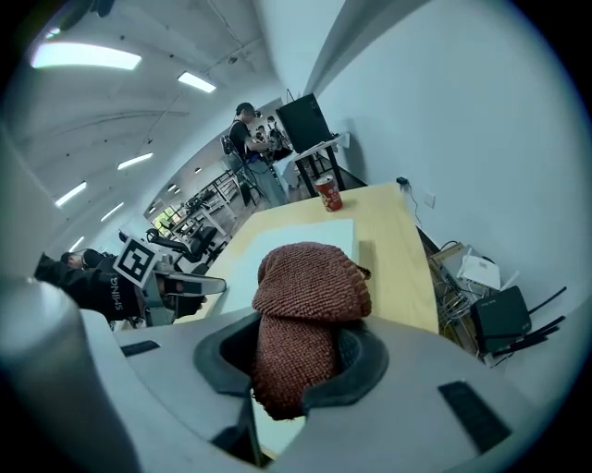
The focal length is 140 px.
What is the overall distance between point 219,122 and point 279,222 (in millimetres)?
4867

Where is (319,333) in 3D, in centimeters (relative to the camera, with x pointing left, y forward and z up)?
(-1.3, 6.3, -5.2)

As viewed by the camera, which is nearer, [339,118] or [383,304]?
[383,304]

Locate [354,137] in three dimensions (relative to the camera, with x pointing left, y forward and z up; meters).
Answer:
(-0.664, 1.304, 1.074)

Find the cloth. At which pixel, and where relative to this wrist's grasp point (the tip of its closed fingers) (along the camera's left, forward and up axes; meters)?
(310,286), offset (-0.015, -0.037, 0.025)

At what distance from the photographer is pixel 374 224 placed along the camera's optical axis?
275 mm

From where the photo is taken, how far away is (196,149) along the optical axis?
3.560 metres

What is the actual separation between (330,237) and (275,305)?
0.564 feet

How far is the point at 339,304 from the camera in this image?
0.205 feet

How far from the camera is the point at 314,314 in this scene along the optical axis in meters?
0.062

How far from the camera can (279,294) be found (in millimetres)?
71

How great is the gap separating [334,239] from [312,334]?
0.553 feet

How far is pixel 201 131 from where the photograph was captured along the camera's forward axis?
10.697 ft

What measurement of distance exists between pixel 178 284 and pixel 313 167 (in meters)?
2.153

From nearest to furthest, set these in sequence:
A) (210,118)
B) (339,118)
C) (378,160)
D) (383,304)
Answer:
(383,304)
(378,160)
(339,118)
(210,118)

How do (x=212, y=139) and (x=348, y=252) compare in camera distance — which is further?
(x=212, y=139)

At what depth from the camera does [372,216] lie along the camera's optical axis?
11.52 inches

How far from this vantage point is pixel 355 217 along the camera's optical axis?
317 mm
